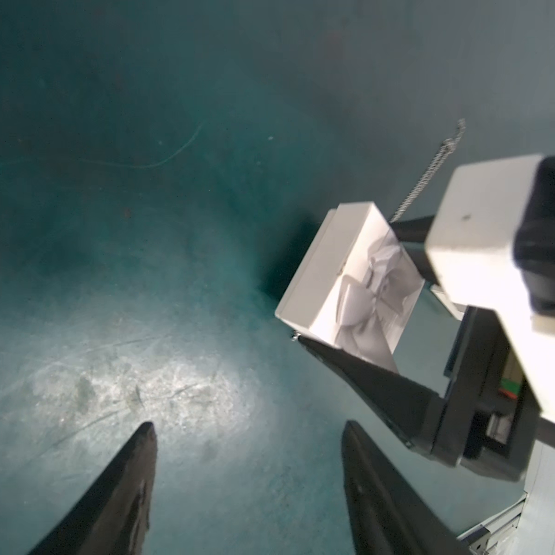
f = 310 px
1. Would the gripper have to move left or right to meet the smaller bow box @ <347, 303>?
right
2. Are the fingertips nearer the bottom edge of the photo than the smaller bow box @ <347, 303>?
yes
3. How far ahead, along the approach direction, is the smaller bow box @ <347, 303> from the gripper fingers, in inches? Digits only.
3.0
